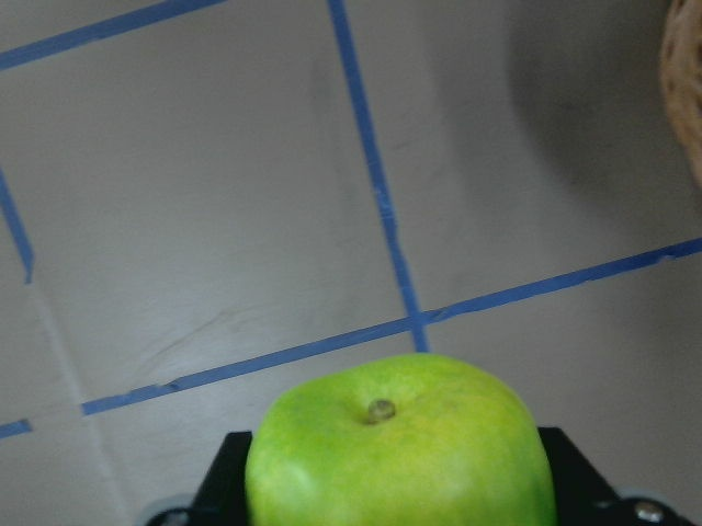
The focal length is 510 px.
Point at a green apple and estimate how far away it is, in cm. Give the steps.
Position in the image: (406, 438)
Edges: (253, 439), (540, 439)
Span in pixels = 540 - 253 = 287 px
True span: about 7.8 cm
Distance from the camera = focal length * true span / span in pixels = 510 * 7.8 / 287 = 13.9 cm
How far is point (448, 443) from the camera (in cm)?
12.7
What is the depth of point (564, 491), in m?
0.126
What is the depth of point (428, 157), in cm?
33.4
